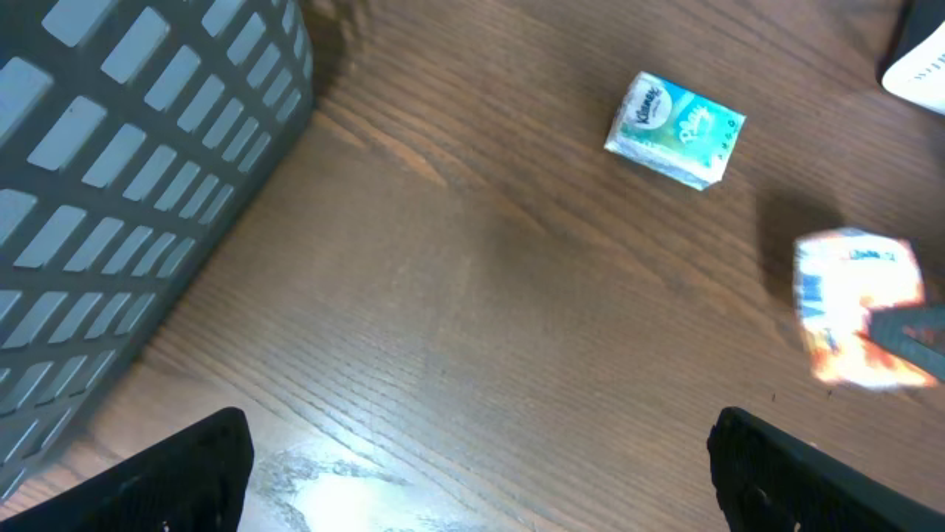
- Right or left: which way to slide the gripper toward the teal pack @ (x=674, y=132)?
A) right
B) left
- A)
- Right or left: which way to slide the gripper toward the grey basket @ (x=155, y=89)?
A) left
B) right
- A)
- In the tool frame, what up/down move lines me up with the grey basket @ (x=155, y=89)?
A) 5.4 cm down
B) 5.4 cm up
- B)
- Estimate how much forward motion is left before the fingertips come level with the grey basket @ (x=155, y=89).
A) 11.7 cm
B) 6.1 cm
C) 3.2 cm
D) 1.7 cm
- A)
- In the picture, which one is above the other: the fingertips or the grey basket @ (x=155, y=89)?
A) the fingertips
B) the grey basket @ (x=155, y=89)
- B)
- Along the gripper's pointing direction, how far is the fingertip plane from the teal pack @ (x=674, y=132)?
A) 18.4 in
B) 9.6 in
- B)
